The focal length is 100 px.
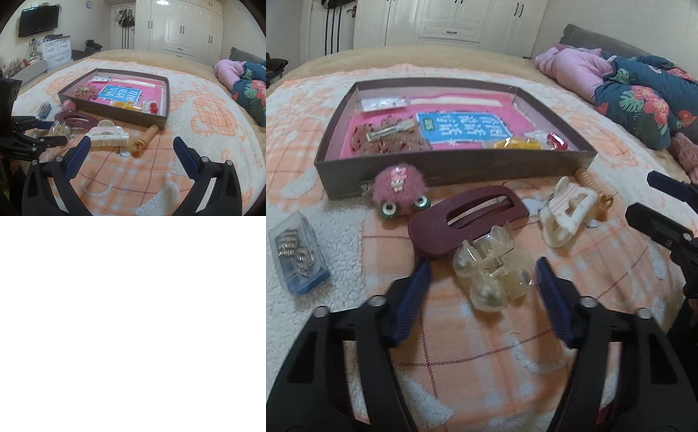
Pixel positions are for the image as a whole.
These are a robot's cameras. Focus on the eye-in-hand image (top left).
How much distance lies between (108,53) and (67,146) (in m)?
1.181

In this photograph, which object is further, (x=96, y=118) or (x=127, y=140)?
(x=96, y=118)

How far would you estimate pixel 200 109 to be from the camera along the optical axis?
260mm

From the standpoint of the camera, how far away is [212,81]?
0.553 m

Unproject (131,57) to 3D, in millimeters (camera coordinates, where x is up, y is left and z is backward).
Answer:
(467, 1, -841)

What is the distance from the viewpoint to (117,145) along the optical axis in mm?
161

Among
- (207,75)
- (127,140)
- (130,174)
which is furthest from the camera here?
(207,75)

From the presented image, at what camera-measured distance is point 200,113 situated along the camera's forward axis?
0.245 meters

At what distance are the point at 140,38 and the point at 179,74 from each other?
232.9cm

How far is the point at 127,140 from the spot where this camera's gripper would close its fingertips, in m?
0.033

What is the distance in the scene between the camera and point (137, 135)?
188 mm

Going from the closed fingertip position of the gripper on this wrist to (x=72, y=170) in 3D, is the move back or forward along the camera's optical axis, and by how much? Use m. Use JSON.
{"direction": "back", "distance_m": 0.070}

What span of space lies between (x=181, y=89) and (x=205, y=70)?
0.898m

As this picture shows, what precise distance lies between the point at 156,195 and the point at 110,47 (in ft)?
12.310

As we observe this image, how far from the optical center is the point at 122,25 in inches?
93.27

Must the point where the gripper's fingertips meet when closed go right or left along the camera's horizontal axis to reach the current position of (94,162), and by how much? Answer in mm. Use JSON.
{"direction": "left", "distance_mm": 60}

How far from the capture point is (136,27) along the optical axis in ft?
6.594

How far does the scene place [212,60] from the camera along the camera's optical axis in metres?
1.821

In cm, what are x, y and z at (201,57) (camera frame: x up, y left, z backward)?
(133.9, -177.6, -192.6)

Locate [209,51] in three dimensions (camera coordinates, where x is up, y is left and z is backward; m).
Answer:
(1.486, -1.982, -1.731)

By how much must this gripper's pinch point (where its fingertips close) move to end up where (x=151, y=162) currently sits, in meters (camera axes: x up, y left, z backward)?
(-0.047, -0.030, -0.014)

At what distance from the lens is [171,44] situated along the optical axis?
203.7 cm

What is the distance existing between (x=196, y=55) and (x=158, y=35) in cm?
108.4

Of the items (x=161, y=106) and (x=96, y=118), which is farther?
(x=161, y=106)

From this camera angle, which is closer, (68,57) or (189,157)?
(189,157)

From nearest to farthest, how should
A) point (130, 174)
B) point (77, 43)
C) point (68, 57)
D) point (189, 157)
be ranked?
1. point (189, 157)
2. point (130, 174)
3. point (68, 57)
4. point (77, 43)

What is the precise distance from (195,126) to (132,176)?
0.180 m
